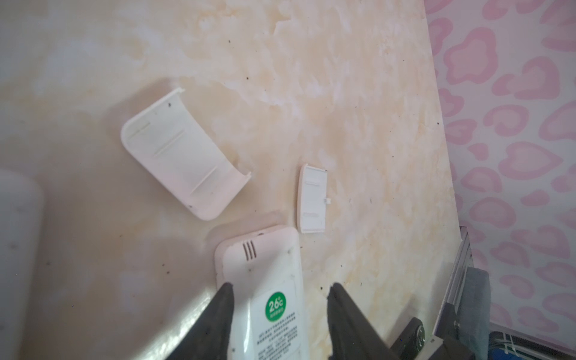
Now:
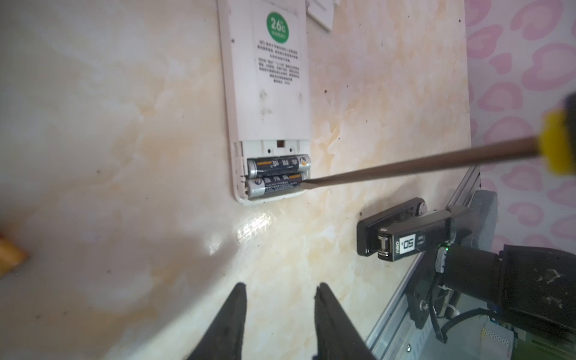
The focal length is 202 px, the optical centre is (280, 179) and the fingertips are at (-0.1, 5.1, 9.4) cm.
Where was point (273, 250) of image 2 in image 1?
out of view
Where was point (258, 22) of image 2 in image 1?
[257, 318]
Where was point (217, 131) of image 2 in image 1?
out of view
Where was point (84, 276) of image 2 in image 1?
out of view
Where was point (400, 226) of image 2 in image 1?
out of view
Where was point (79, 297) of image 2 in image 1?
out of view
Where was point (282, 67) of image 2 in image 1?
[280, 341]
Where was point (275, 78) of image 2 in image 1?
[274, 357]
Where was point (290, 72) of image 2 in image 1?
[288, 337]
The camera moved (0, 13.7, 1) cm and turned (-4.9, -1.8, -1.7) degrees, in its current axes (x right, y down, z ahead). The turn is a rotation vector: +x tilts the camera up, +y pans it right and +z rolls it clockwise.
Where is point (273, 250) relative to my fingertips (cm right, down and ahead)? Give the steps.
Same point in image 1: out of view, so can't triangulate
Depth by eye: about 13.8 cm
Right of the camera: about -0.4 cm
Down from the camera: about 4.5 cm
Offset = (right, down, depth) - fingertips = (-0.4, 4.5, 13.8) - (-0.1, 5.1, 9.4) = (-0.3, -0.6, 4.4) cm
Is that point where the fingertips would close? no
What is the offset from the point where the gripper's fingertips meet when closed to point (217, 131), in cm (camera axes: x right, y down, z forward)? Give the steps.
Same point in image 1: out of view, so can't triangulate
Depth by eye: about 11.2 cm
Right of the camera: about -3.5 cm
Down from the camera: about -2.5 cm
Offset = (right, down, depth) - fingertips = (-3.5, -2.5, 11.2) - (-0.1, 5.1, 9.4) = (-3.4, -7.6, 1.8) cm
Is that point where the fingertips would close? no
